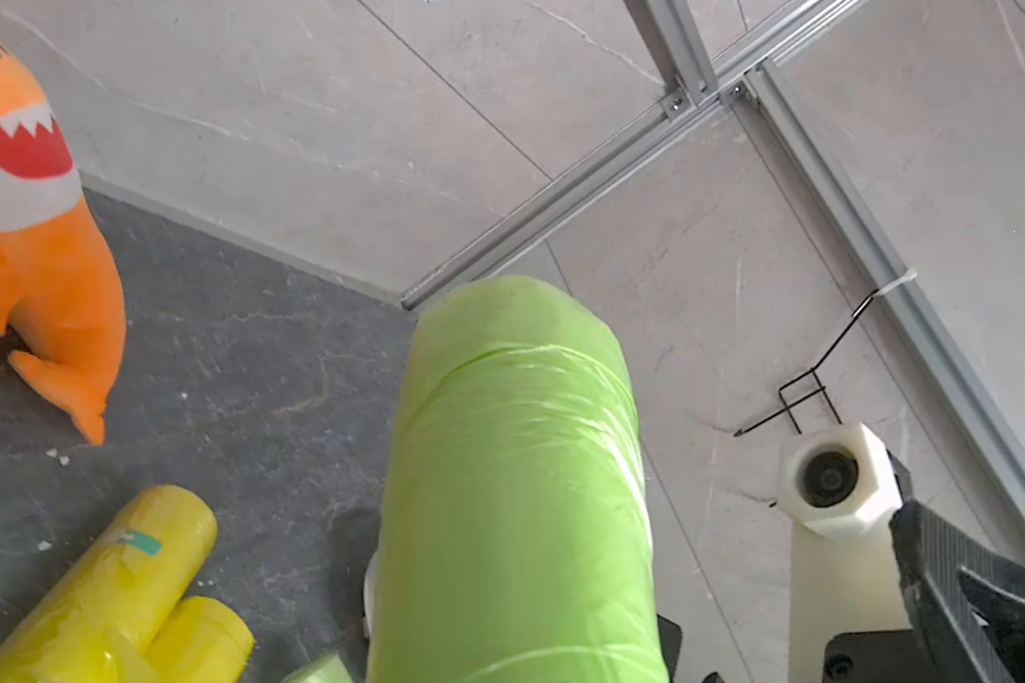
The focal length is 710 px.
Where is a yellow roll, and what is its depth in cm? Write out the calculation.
Position in the image: (65, 678)
Endpoints: (56, 584), (145, 664)
Apparent span = √((145 - 56)² + (664 - 584)²) = 120 px
Physical span ≈ 5.5 cm
Distance = focal length × physical span / apparent span = 710 × 5.5 / 120 = 32.5 cm
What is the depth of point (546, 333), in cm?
12.7
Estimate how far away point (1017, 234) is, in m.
0.653
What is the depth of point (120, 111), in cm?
51.8
